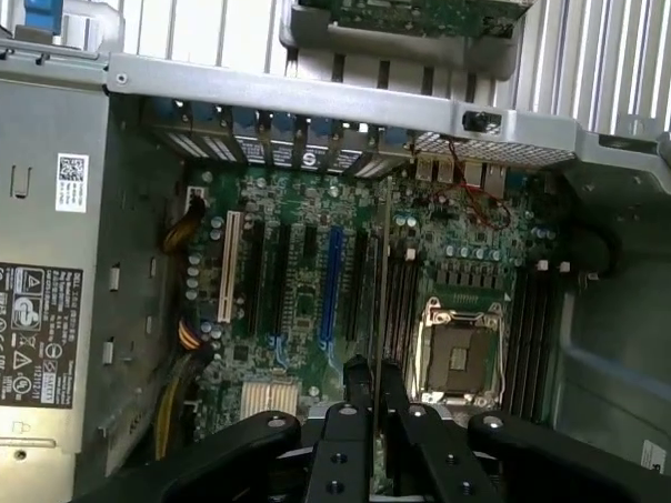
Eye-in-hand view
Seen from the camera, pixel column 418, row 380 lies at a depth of 369 mm.
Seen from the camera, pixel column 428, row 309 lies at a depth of 368 mm.
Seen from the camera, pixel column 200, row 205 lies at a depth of 293 mm.
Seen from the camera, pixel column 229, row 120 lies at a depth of 235 mm.
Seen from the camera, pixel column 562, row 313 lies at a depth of 384 mm.
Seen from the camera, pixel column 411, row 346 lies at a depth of 367 mm.
